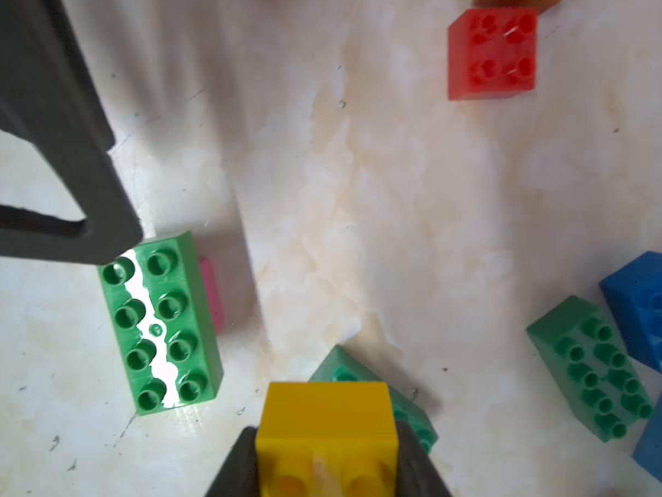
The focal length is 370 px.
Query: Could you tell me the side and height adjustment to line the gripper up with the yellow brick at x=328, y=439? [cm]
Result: 0.1 cm to the left, 1.3 cm up
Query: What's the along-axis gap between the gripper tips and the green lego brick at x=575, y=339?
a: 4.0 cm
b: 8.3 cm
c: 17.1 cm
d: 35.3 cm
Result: b
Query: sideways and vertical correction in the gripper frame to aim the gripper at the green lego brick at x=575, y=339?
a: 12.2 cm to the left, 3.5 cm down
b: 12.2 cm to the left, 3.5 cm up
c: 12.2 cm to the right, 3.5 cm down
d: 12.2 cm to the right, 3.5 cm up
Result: c
